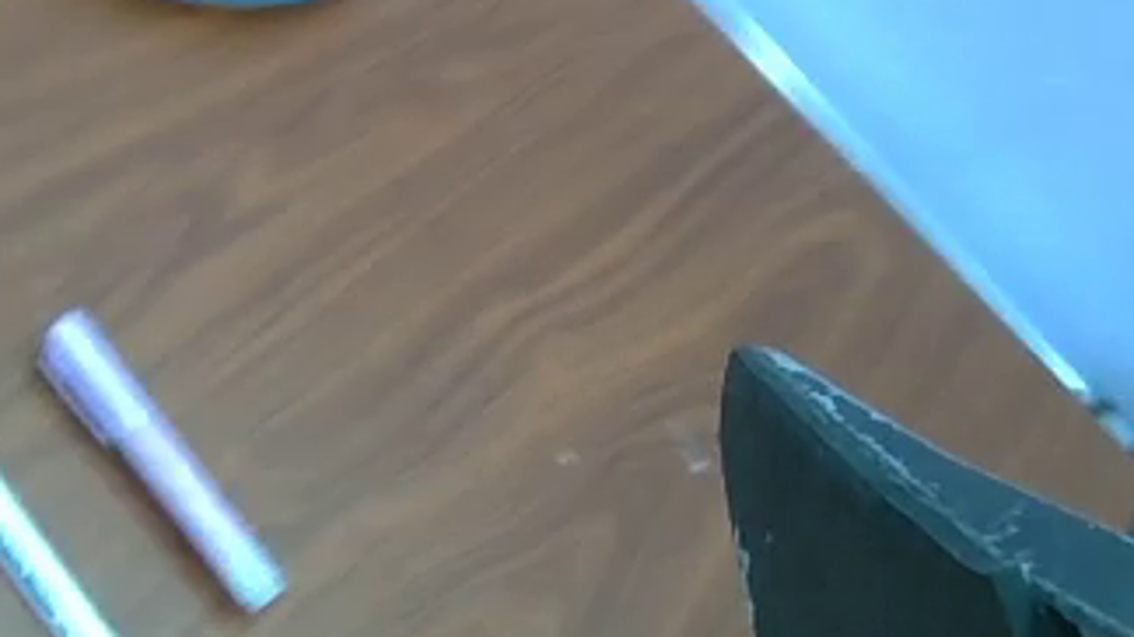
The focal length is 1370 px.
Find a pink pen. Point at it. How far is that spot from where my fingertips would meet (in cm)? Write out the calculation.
Where the fingertips would meet: at (317, 380), depth ≈ 14.8 cm
Pink pen: at (78, 362), depth ≈ 45.9 cm
Ahead = object depth - fingertip depth = 45.9 - 14.8 = 31.1 cm
Right of the fingertips ≈ -9.8 cm
Down from the fingertips ≈ 4.5 cm
Distance = √(ahead² + right² + down²) = √(31.1² + (-9.8)² + 4.5²) = 32.9 cm
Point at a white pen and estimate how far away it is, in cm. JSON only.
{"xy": [1, 519], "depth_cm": 43.1}
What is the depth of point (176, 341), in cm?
50.0
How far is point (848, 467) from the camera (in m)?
0.11
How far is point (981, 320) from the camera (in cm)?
69.6
